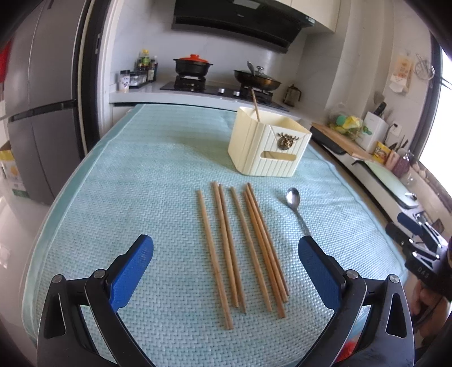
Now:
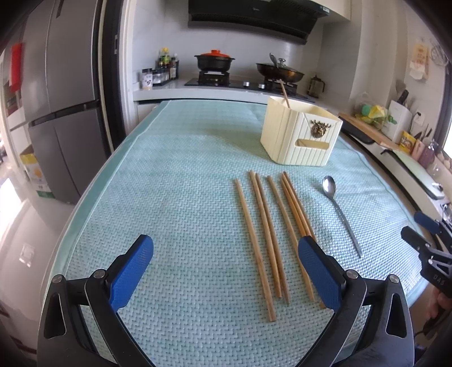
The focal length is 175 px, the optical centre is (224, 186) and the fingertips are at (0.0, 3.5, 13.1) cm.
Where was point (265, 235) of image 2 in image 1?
[224, 247]
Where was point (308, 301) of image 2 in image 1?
[266, 310]
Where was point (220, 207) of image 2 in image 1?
[181, 218]
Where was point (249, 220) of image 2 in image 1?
[208, 232]
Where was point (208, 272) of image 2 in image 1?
[169, 281]
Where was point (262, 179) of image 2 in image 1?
[225, 191]
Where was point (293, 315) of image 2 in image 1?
[250, 324]
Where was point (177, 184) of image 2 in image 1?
[142, 194]
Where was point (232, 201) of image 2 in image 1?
[193, 212]
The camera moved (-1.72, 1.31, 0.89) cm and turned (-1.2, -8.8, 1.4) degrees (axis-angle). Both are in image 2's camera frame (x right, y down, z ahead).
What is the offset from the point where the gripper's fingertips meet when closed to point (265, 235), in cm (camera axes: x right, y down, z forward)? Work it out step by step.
Match in image 1: (224, 247)
Lens distortion: too large to triangulate
Depth by eye ≈ 22.3 cm
Right of the camera ≈ 5.5 cm
Down from the camera ≈ 6.5 cm
Offset = (right, down, depth) − fingertips = (5.5, 6.5, 22.3) − (0.0, 3.5, 13.1) = (5.5, 3.0, 9.2) cm
If I closed now, would that point be between the fingertips? no
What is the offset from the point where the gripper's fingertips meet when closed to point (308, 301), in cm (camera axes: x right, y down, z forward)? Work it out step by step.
Match in image 1: (266, 310)
Lens distortion: too large to triangulate
Depth by eye ≈ 15.1 cm
Right of the camera ≈ 9.6 cm
Down from the camera ≈ 13.1 cm
Offset = (right, down, depth) − fingertips = (9.6, 13.1, 15.1) − (0.0, 3.5, 13.1) = (9.6, 9.6, 2.0) cm
If I closed now, would that point be between the fingertips? no
